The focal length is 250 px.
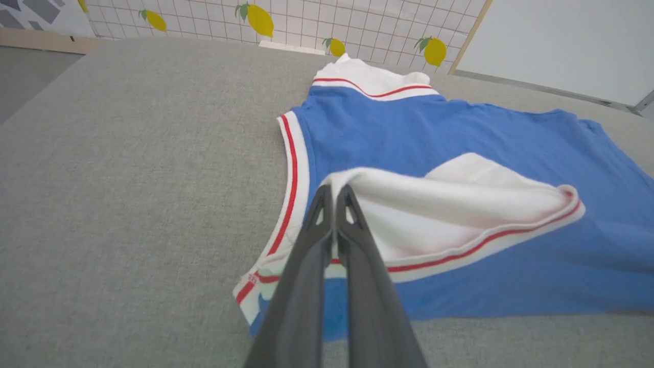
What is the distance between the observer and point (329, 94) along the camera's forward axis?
0.925ft

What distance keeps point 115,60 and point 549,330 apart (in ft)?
1.780

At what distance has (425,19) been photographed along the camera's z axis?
77.8 centimetres

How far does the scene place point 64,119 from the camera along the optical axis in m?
0.240

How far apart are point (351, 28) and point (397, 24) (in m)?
0.149

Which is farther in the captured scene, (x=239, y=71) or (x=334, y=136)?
(x=239, y=71)

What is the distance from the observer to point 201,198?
199mm

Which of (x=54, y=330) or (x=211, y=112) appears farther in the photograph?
(x=211, y=112)

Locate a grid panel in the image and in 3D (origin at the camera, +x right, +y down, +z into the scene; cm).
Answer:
(306, 25), at (-6.3, -48.2, 80.2)

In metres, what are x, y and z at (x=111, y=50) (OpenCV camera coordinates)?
(-0.305, -0.176, 0.340)

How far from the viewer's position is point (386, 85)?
1.060 ft

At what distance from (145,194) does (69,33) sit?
43.61 inches

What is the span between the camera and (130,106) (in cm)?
25.7

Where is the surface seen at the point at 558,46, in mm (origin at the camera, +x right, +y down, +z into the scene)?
(973, -536, 998)

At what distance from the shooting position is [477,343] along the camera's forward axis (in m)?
0.166

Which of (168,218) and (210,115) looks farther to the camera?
(210,115)

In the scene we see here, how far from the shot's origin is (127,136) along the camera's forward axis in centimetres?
23.0

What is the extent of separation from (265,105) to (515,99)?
1.261ft
